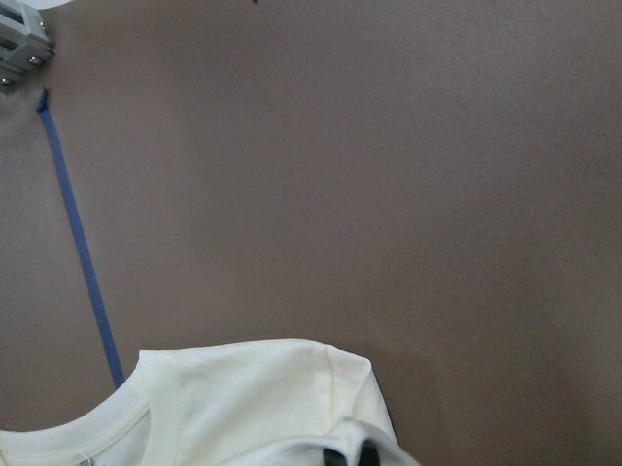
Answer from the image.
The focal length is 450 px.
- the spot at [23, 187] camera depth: 35 cm
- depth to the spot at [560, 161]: 22 cm
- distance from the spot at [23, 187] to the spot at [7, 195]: 2 cm
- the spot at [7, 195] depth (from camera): 36 cm
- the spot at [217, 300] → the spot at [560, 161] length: 21 cm
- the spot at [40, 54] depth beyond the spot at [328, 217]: 7 cm
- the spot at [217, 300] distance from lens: 29 cm
